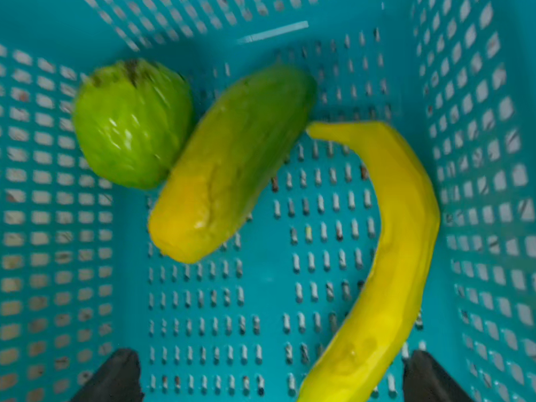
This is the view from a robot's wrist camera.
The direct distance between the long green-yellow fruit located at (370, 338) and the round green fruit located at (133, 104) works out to 158 millimeters.
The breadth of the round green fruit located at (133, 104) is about 61 millimeters.
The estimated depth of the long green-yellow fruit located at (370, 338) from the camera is 179 millimeters.
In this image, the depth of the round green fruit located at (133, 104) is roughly 197 millimeters.
